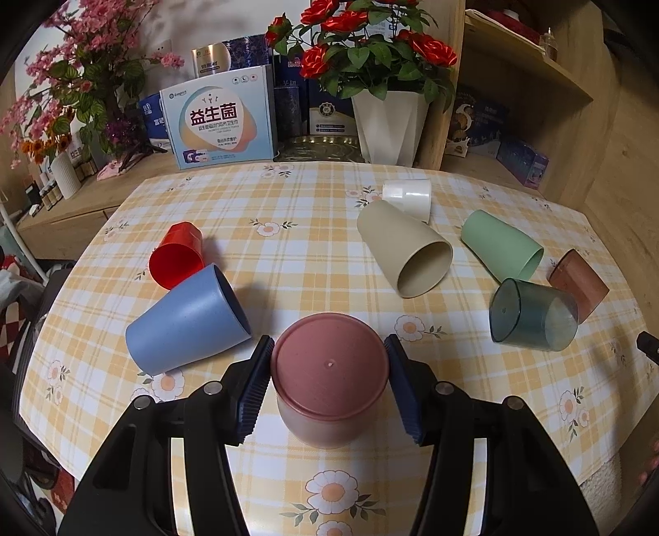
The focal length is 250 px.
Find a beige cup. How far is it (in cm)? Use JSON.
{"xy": [394, 235], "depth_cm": 23.6}
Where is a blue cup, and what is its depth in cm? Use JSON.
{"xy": [197, 320], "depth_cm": 16.9}
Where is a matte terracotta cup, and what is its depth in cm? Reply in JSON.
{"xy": [330, 363], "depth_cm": 10.6}
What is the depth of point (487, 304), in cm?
25.1
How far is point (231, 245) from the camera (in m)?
0.309
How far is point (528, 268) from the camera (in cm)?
25.7
